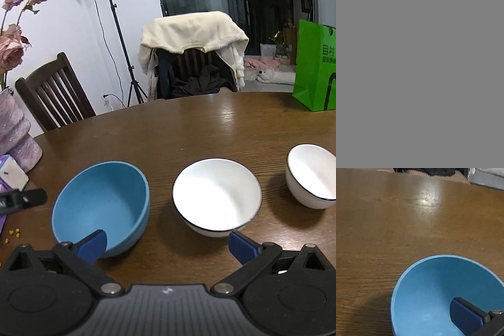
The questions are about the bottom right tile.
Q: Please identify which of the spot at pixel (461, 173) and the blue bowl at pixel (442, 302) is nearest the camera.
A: the blue bowl at pixel (442, 302)
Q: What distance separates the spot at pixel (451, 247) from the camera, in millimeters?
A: about 391 mm
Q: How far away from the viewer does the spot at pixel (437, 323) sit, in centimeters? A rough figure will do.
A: about 27 cm
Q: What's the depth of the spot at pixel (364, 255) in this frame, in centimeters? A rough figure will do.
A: about 33 cm
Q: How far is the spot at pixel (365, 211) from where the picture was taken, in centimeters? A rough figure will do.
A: about 40 cm
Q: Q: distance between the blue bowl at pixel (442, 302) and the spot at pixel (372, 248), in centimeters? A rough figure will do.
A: about 14 cm
